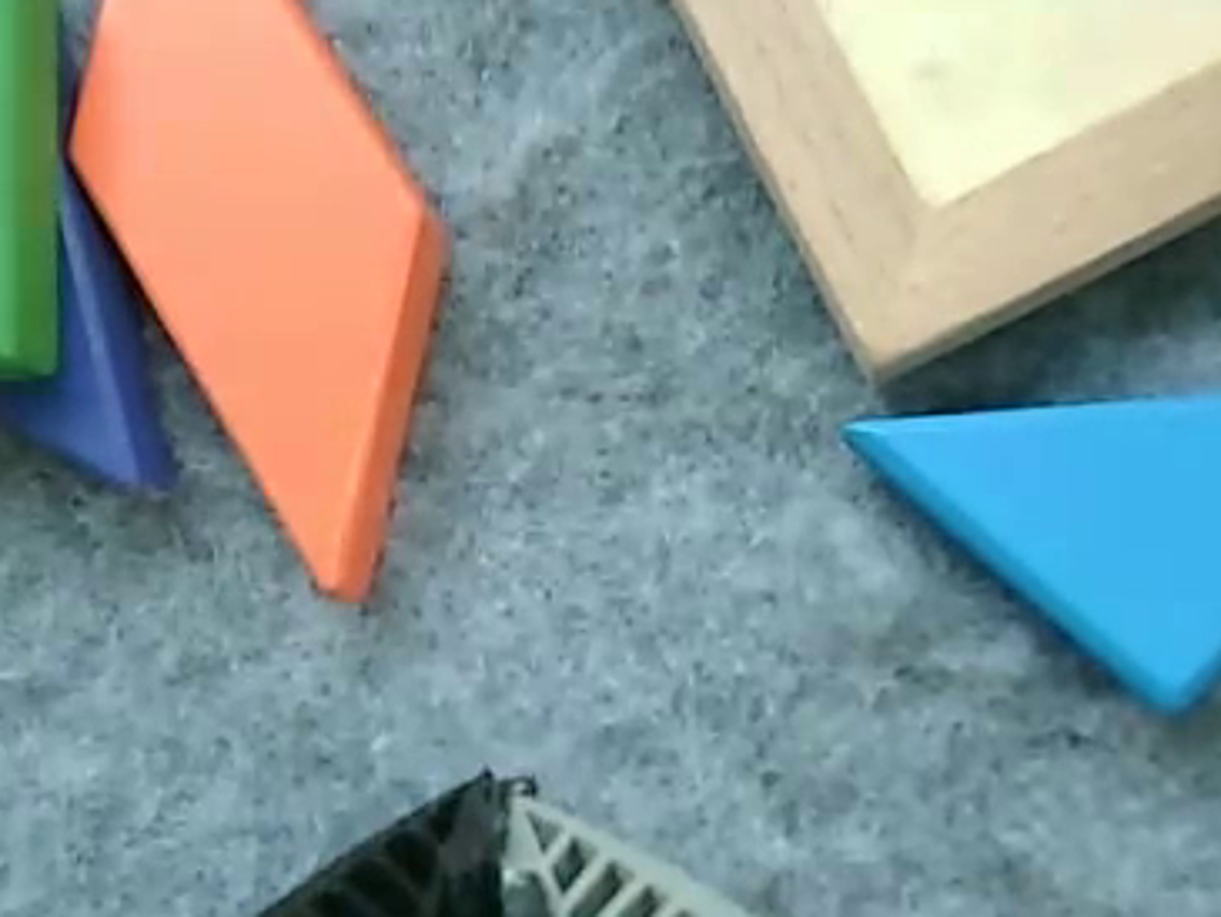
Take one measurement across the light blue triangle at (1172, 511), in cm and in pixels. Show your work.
Physical size ≈ 2.3 cm
Edges: (1164, 395), (1188, 705)
Size in pixels = √((1188 - 1164)² + (705 - 395)²) = 311 px
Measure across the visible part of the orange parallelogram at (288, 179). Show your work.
Physical size ≈ 2.5 cm
Edges: (132, 274), (378, 126)
Size in pixels = √((378 - 132)² + (274 - 126)²) = 287 px
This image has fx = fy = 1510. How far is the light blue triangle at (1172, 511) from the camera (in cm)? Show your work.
Distance = focal length × physical size / size in pixels = 1510 × 2.3 / 311 = 11.2 cm
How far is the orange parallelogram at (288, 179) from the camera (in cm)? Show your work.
Distance = focal length × physical size / size in pixels = 1510 × 2.5 / 287 = 13.2 cm
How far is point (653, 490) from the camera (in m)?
0.129
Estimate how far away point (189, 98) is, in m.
0.131
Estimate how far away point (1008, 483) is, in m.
0.115
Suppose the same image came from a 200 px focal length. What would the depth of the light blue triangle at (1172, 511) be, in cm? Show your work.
Distance = focal length × physical size / size in pixels = 200 × 2.3 / 311 = 1.5 cm
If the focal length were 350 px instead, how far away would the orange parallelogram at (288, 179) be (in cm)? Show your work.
Distance = focal length × physical size / size in pixels = 350 × 2.5 / 287 = 3.0 cm
